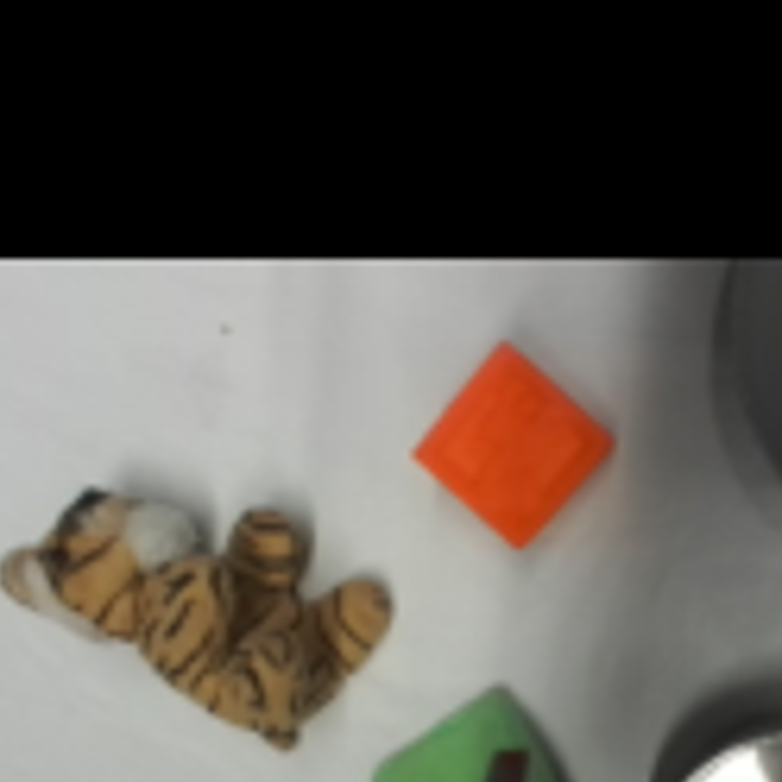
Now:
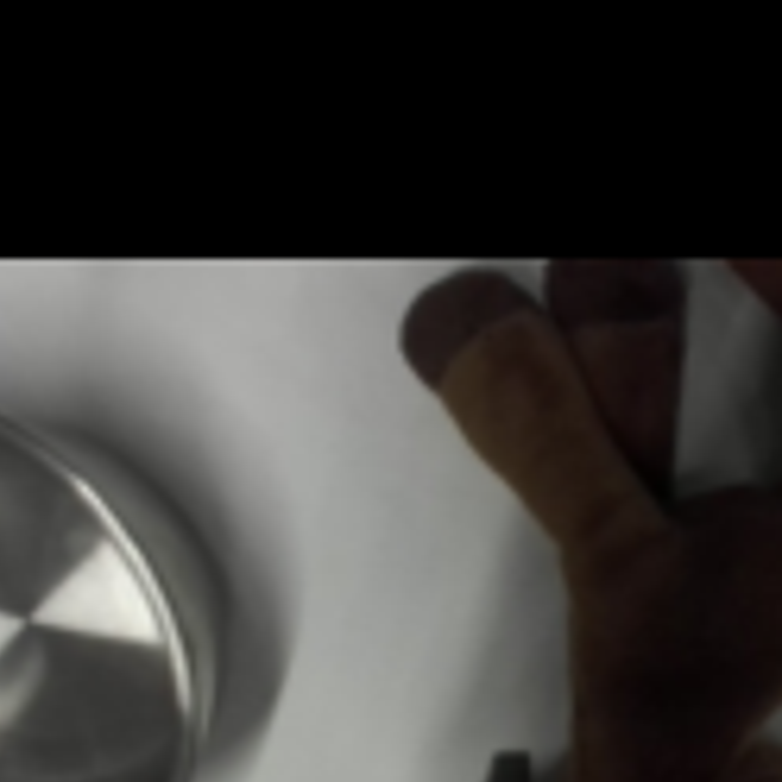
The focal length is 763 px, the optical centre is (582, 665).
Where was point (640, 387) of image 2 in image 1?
out of view
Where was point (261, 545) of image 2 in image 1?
out of view
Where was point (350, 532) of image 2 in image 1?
out of view
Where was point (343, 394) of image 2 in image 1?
out of view
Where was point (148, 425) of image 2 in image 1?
out of view
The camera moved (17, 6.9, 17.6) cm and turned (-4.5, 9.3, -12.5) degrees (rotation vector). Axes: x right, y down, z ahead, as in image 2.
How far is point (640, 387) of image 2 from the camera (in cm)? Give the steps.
Same point in image 1: out of view, so can't triangulate
Estimated depth ≈ 17.0 cm
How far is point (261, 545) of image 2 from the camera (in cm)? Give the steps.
Same point in image 1: out of view, so can't triangulate
Estimated depth ≈ 20.2 cm
